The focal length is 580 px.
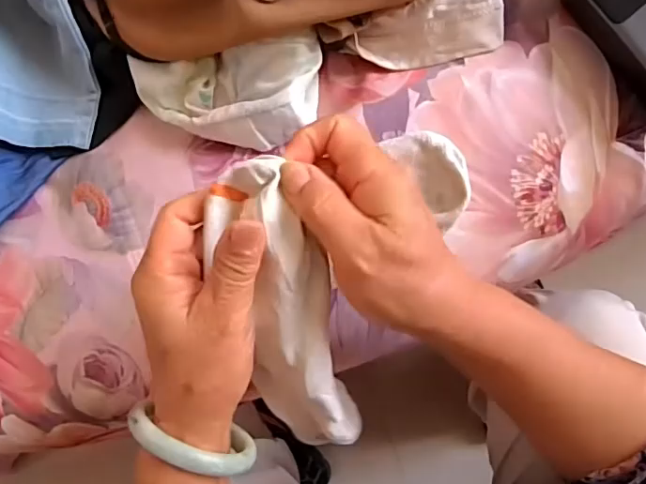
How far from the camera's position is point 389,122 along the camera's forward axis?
38.1 cm

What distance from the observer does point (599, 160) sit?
36.2 centimetres

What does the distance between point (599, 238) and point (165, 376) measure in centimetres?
30.0

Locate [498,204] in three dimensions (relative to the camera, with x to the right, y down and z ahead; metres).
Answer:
(0.114, -0.021, 0.365)

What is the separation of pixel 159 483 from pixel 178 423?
0.04 meters

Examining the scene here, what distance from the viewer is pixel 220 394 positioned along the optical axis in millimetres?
289

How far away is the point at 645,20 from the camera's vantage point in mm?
324

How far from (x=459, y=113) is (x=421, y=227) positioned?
0.13 meters

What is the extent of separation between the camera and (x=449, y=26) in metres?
0.37

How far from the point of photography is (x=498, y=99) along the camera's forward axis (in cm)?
37.1

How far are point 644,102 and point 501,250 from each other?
0.15 meters

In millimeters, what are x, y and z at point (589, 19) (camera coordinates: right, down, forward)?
(201, -151, 370)

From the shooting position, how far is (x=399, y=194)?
10.82 inches

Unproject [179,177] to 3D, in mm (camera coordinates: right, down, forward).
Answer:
(-103, -45, 403)

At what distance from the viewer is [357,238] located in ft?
0.89

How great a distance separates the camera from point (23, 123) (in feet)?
1.40
